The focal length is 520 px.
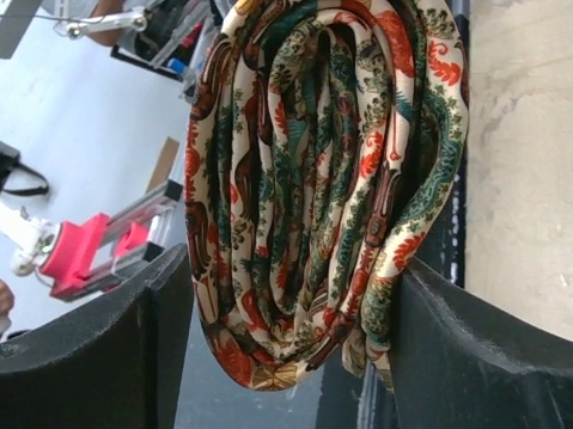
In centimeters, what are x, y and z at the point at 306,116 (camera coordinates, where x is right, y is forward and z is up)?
(0.5, 12.2, 2.3)

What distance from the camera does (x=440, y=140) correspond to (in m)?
0.112

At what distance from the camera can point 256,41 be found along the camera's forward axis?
0.105 metres

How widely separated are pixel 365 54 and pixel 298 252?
54mm

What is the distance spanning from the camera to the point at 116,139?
2828 millimetres

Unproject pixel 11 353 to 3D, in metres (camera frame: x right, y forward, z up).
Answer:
(-0.038, 0.072, -0.019)

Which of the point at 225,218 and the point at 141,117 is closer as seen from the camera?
the point at 225,218

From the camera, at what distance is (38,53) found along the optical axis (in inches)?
107.08

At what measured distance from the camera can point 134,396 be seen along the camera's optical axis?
92 mm

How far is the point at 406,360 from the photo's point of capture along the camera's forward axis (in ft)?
0.372

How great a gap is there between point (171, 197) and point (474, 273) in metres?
0.570

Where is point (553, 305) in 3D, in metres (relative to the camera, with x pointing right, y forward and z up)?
(0.145, 0.281, -0.049)

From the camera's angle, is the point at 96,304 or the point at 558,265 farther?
the point at 558,265

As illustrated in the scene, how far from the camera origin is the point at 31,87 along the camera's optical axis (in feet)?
8.725

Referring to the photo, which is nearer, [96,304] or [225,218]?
[96,304]

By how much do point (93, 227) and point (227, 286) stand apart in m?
0.944

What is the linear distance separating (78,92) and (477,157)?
9.179 ft

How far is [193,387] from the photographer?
0.544 metres

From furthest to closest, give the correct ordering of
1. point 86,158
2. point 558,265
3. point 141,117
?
point 141,117
point 86,158
point 558,265

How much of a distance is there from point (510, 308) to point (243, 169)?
240 mm

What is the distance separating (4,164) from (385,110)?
276.8 cm

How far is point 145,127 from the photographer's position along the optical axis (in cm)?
292.7

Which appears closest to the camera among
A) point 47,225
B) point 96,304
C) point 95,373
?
point 95,373
